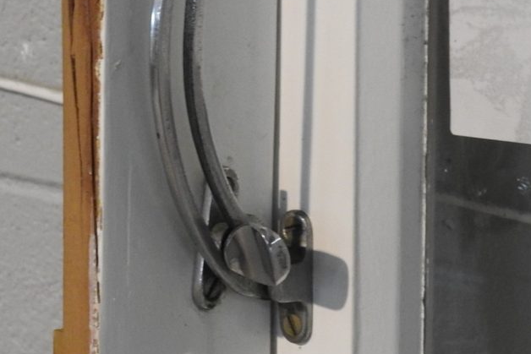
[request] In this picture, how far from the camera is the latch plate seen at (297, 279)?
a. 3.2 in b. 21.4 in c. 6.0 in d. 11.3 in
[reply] b. 21.4 in
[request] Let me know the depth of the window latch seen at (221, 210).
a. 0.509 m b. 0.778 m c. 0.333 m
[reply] a. 0.509 m
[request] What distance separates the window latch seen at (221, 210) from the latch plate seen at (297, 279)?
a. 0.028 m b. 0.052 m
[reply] b. 0.052 m
